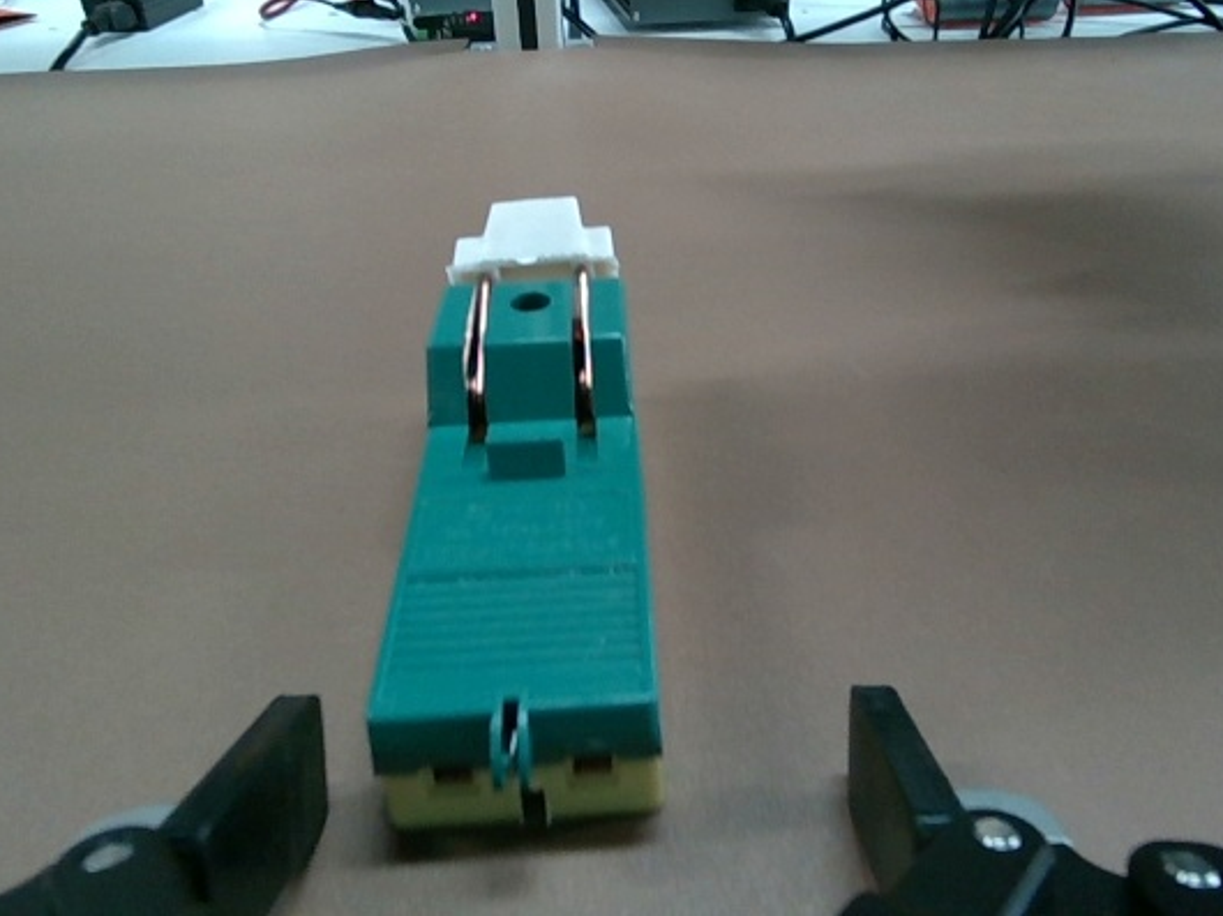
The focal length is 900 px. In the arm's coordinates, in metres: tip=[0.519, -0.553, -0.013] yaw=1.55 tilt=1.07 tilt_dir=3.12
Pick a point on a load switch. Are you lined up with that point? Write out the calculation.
Load switch: pixel (522, 545)
Spot straight below the gripper: (590, 710)
Offset right in the picture ≈ -0.009 m
Offset up in the picture ≈ 0.006 m
Picture right, in the arm's axes = (cos(yaw), sin(yaw)) = (cos(1.55), sin(1.55)) = (0.021, 1.000)
Picture up, in the arm's axes = (-sin(yaw), cos(yaw)) = (-1.000, 0.021)
Move = offset right × picture right + offset up × picture up = -0.009 × (0.021, 1.000) + 0.006 × (-1.000, 0.021) = (-0.006, -0.009) m
New position = tip + move = (0.519, -0.553) + (-0.006, -0.009) = (0.513, -0.562) m
Distance to move = √((-0.006)² + (-0.009)²) = 0.011 m
Lined up (within 0.02 m)? 0.011 < 0.02, so yes
